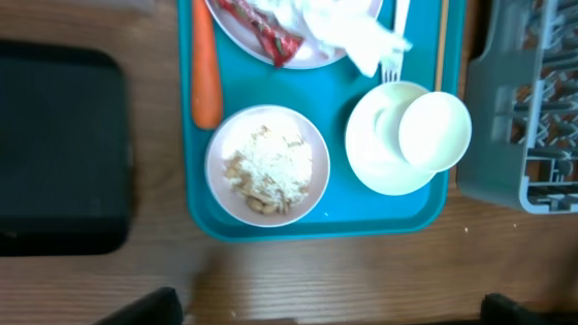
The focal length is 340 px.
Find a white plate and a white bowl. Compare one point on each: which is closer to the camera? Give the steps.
White plate: pixel (384, 171), depth ≈ 38.9 cm
White bowl: pixel (225, 149), depth ≈ 34.8 cm
Compare the depths: 34.8 < 38.9
Closer to the camera: white bowl
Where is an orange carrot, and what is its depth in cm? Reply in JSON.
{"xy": [207, 93], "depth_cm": 31.9}
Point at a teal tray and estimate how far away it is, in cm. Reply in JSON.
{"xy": [322, 92], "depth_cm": 37.2}
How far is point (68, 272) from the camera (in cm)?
34.6
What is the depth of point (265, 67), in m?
0.354
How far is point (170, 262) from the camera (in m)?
0.370
